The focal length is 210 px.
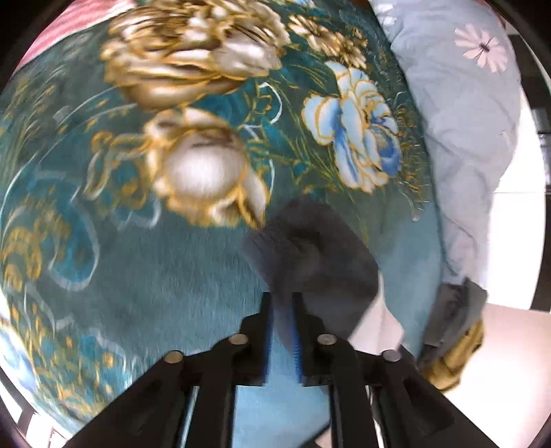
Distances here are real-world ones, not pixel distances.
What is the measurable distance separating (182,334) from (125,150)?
160 mm

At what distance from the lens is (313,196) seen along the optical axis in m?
0.213

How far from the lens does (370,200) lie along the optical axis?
25.7cm

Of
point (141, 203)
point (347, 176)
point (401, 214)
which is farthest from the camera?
point (401, 214)

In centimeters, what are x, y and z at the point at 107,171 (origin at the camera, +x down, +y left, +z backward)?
(-5.3, 13.4, -12.0)

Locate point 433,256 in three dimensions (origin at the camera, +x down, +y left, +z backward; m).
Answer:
(0.038, -0.339, -0.371)

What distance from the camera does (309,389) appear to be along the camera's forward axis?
0.226 m

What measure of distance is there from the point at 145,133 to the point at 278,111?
0.129m

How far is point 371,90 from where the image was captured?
25.7cm

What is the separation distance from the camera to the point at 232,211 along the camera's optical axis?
0.174 m

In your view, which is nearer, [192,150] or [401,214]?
[192,150]

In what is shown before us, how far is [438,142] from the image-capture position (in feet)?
1.001

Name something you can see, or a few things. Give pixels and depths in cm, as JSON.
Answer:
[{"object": "dark ribbed sleeve cuff", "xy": [317, 262], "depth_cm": 19.6}]

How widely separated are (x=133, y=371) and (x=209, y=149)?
0.212 m

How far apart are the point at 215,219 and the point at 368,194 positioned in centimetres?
19.5

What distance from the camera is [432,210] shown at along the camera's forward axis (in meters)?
0.358

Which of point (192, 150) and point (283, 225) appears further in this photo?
point (283, 225)

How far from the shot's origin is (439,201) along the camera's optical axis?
13.75 inches
